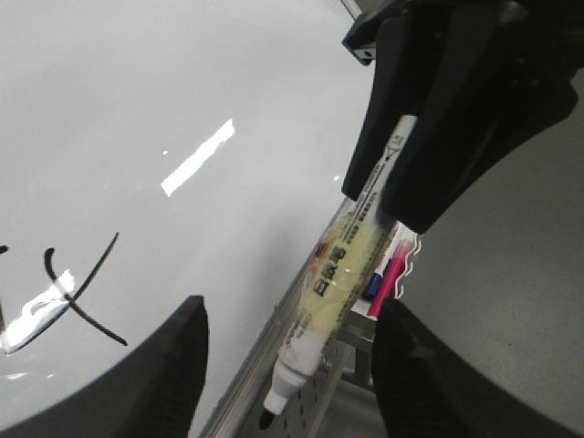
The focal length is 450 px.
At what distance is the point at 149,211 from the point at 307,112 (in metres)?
0.157

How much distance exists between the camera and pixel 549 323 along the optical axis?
128.9 centimetres

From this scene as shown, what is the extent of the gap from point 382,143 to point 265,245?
0.144 m

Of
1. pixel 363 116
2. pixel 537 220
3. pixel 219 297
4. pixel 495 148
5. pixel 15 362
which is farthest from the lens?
pixel 537 220

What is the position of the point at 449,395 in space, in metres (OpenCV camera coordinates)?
(0.025, 0.031, 0.073)

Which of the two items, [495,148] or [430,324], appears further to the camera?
[430,324]

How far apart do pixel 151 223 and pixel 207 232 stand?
0.036 metres

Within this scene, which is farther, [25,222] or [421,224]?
[25,222]

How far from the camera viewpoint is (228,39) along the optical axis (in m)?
0.325

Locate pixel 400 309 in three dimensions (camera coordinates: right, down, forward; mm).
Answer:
(25, 26, 107)

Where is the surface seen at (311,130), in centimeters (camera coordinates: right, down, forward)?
(1.5, -5.6, 35.8)

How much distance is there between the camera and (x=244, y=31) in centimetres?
33.6

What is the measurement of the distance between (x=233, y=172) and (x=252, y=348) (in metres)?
0.115

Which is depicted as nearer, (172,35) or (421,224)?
(421,224)

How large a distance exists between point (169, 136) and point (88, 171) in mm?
54

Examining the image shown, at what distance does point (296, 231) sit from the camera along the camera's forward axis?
32.7 cm

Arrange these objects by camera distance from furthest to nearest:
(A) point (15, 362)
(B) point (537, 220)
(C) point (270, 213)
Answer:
(B) point (537, 220) → (C) point (270, 213) → (A) point (15, 362)

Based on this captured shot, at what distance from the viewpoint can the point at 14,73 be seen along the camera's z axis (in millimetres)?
231

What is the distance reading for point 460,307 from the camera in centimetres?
133.0

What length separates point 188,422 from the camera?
96 millimetres

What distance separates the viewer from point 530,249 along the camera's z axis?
4.858 feet

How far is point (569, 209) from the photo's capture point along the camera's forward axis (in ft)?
5.266

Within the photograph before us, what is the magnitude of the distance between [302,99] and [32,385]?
25.8 centimetres
